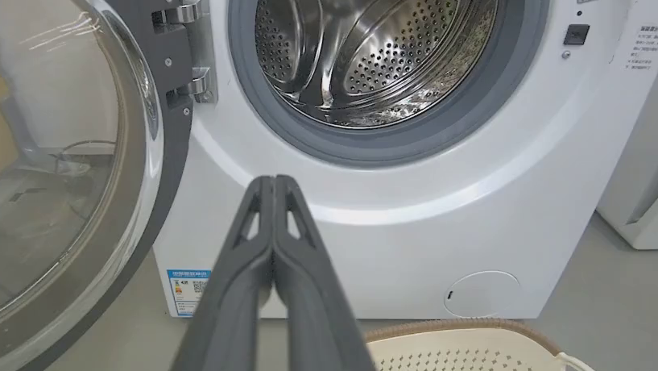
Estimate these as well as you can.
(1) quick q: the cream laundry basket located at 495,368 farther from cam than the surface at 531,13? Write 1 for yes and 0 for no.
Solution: 1
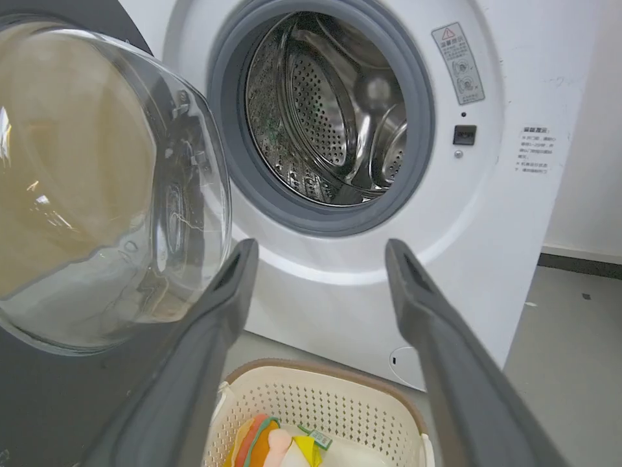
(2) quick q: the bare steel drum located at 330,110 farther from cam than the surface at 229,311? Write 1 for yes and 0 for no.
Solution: 1
